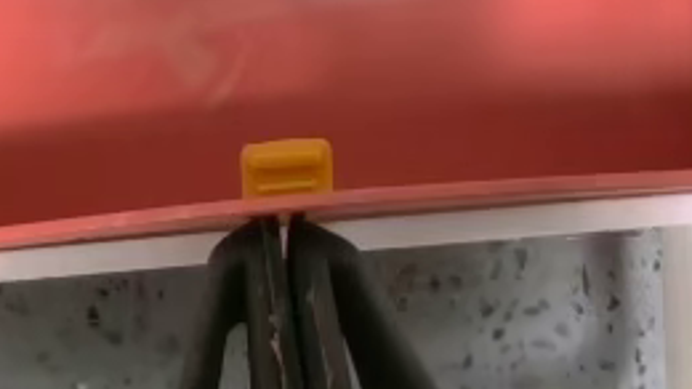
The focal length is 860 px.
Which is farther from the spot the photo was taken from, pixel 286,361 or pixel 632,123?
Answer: Pixel 632,123.
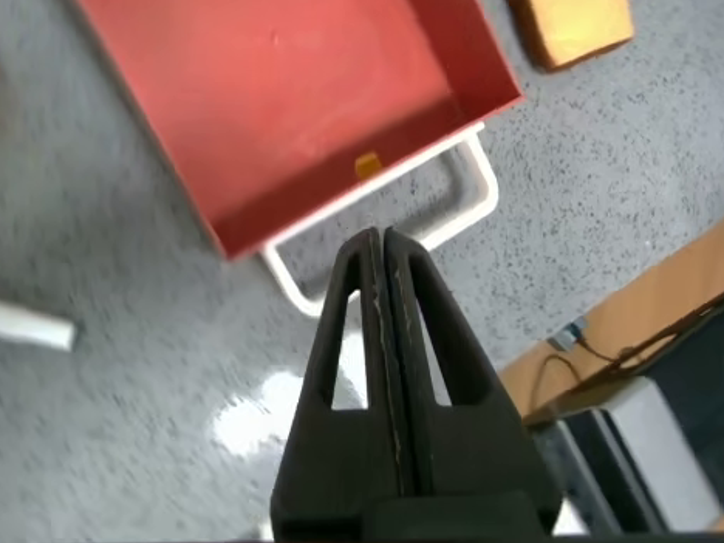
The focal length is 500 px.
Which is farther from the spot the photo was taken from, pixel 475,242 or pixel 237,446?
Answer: Pixel 475,242.
